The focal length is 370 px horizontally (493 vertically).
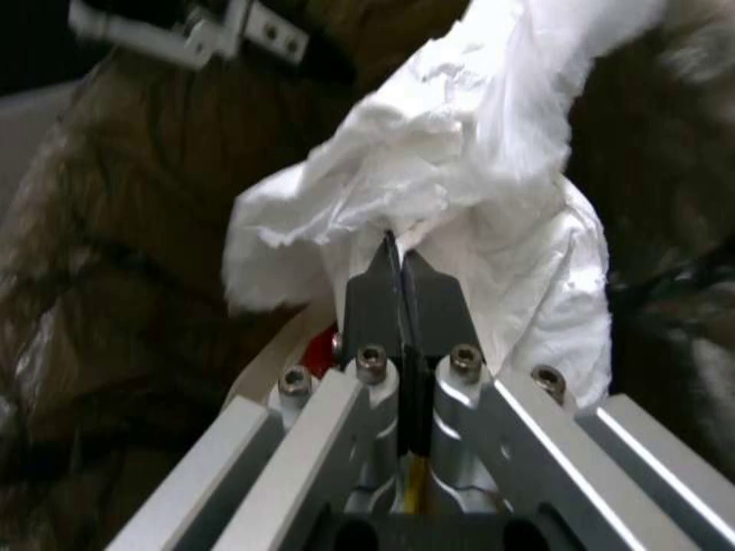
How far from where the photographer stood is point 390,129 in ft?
0.43

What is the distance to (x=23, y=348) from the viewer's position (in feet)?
0.48

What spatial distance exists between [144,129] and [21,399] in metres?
0.10

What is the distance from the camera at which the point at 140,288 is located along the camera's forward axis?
0.20m

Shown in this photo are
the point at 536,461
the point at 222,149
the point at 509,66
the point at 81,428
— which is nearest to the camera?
the point at 536,461

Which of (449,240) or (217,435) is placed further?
(449,240)

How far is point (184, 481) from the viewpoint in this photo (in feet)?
0.21

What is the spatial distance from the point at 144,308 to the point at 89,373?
1.47 inches

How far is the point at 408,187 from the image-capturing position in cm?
13.1

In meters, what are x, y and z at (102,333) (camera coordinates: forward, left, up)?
(0.178, 0.128, -0.020)

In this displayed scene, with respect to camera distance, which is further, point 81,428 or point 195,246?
point 195,246

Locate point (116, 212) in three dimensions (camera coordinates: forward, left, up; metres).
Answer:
(0.179, 0.122, 0.023)

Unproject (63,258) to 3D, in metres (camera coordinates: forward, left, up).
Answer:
(0.159, 0.131, 0.006)

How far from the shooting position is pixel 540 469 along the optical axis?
0.07m

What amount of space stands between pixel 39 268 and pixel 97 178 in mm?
37

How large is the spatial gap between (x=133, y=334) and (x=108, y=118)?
82 mm

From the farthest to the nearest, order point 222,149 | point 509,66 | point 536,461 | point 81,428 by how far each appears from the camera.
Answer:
1. point 222,149
2. point 81,428
3. point 509,66
4. point 536,461

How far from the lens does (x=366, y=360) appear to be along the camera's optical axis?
0.09m

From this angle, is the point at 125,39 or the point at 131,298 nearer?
the point at 125,39

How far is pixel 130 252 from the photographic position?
19.0 cm

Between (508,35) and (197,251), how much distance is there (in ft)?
0.61

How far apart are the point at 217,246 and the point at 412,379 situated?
17.9 centimetres

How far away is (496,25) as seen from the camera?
0.14m
